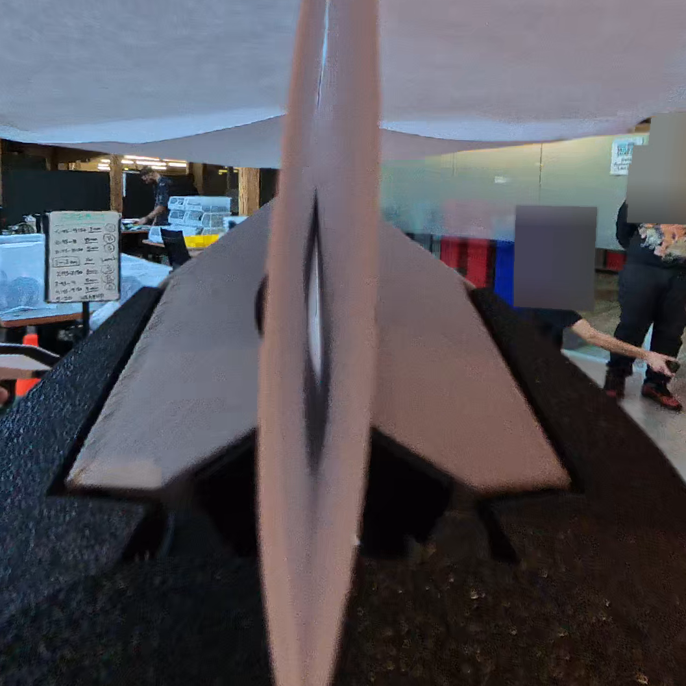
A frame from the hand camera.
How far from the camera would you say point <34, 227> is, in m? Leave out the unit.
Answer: 4.577
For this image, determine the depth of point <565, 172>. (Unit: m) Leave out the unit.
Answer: 4.332
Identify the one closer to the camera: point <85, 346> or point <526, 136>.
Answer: point <85, 346>
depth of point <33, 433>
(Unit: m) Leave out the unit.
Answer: 0.072
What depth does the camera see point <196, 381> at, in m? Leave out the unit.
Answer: 0.080
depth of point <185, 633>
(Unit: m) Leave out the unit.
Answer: 0.053
